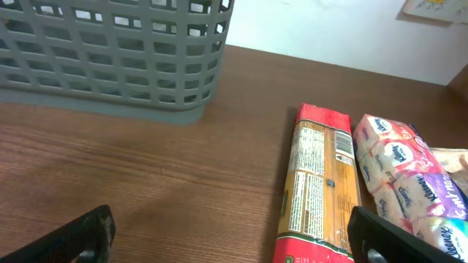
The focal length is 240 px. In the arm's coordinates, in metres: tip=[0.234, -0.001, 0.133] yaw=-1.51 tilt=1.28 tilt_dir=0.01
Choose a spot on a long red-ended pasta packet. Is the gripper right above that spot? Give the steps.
Long red-ended pasta packet: at (320, 198)
Going straight down, the gripper lands: below the image
Error right in the image ≈ 0.111 m
Error up in the image ≈ 0.092 m
Image right, in the arm's axes = (cos(yaw), sin(yaw)) = (cos(-1.51), sin(-1.51)) = (0.061, -0.998)
Image up, in the arm's axes = (-sin(yaw), cos(yaw)) = (0.998, 0.061)
Move = error right × image right + error up × image up = 0.111 × (0.061, -0.998) + 0.092 × (0.998, 0.061) = (0.099, -0.105) m
Goal = tip + move = (0.234, -0.001) + (0.099, -0.105) = (0.333, -0.106) m
Distance to move = √(0.099² + (-0.105)²) = 0.144 m
Lined up (within 0.02 m)? 0.144 ≥ 0.02, so no
